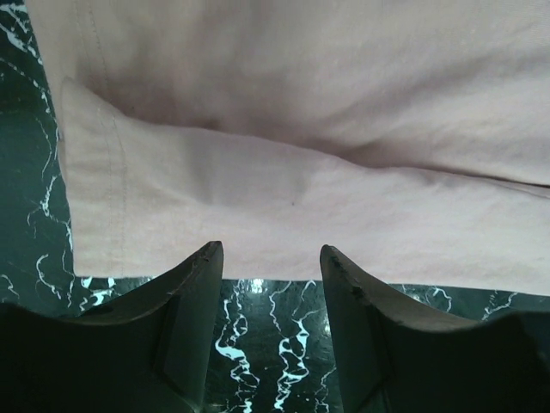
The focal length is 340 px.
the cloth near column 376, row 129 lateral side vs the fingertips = right
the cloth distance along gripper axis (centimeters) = 5.7
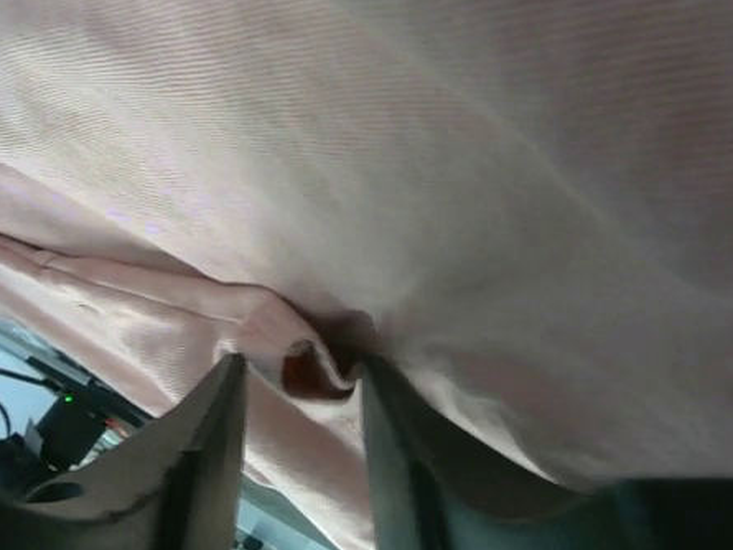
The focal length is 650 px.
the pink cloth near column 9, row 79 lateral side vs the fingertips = left
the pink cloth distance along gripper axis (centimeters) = 3.5
